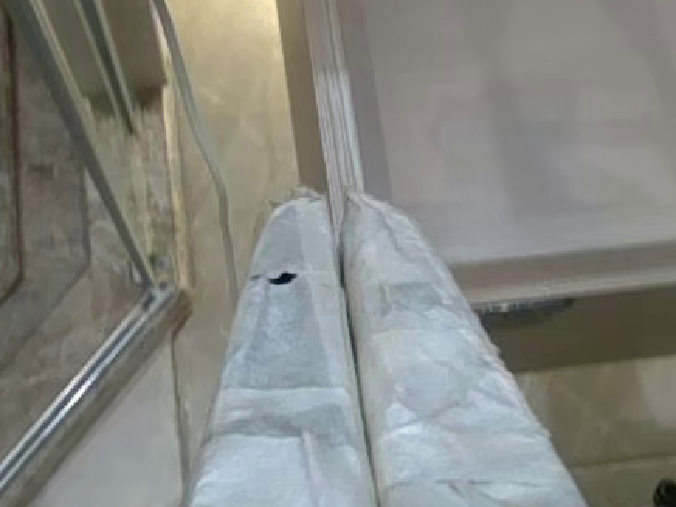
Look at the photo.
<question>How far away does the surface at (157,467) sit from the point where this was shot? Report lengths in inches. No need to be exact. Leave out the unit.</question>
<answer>31</answer>
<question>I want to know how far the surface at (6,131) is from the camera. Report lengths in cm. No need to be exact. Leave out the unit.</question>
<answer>83</answer>
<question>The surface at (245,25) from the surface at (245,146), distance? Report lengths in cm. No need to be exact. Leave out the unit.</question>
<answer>11</answer>
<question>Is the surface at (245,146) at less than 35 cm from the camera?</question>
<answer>no</answer>
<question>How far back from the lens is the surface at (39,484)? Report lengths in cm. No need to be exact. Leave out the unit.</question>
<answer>75</answer>
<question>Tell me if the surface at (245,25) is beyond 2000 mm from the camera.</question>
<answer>no</answer>
